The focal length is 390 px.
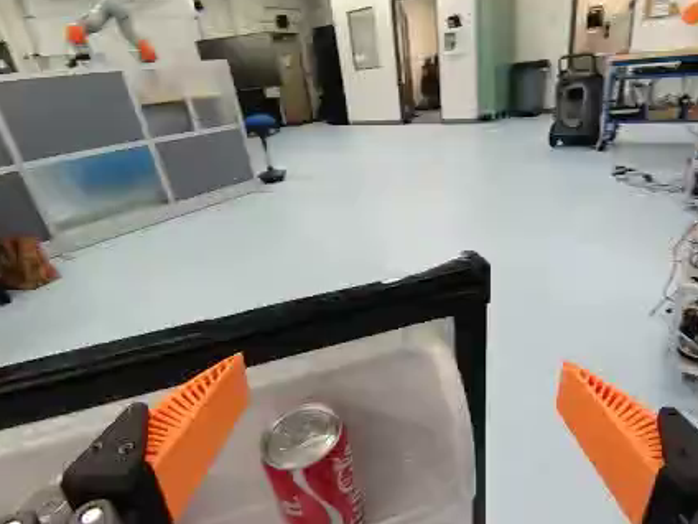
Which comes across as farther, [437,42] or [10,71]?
[437,42]

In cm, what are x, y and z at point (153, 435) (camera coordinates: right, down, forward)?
(-6.2, 5.7, 13.5)

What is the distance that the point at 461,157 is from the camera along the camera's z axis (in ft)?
14.915

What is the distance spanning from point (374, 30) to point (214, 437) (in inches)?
329.95

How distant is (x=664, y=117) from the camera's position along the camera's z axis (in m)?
3.725

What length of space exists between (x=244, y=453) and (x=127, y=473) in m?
0.183

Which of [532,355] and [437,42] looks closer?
[532,355]

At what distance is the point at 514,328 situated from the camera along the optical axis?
148.8 centimetres

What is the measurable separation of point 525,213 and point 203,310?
2134mm

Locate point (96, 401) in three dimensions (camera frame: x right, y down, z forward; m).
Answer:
(-0.151, 0.085, 0.259)

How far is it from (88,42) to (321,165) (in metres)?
2.462

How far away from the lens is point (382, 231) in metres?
2.752

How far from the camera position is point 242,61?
768.4 cm

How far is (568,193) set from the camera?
2.903 m

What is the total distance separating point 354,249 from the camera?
99.66 inches

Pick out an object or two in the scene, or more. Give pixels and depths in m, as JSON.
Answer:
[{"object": "fridge door", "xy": [326, 318], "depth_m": 0.263}]

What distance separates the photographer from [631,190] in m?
2.762

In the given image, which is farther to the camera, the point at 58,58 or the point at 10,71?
the point at 58,58
